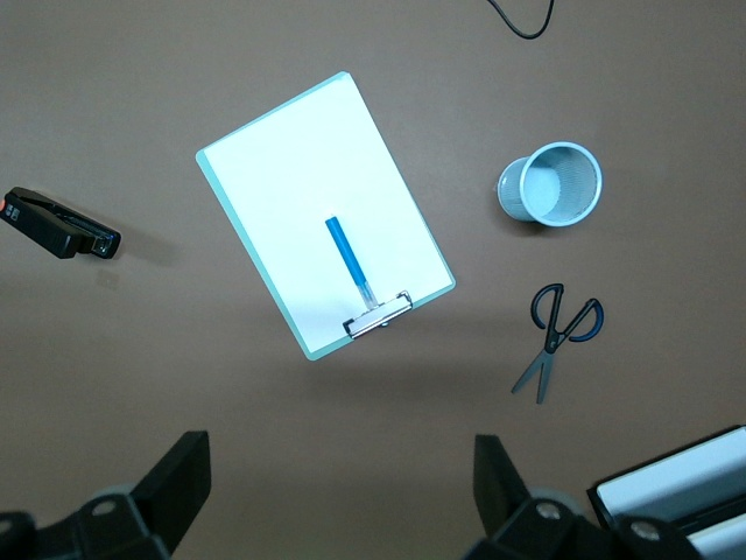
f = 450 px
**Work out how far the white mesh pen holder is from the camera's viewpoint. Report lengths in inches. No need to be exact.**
22 inches.

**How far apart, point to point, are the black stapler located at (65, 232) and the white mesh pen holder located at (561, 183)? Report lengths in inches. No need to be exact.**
23 inches.

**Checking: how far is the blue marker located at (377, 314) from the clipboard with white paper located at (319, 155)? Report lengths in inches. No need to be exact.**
9 inches.

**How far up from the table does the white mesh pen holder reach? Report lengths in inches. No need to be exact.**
4 inches.

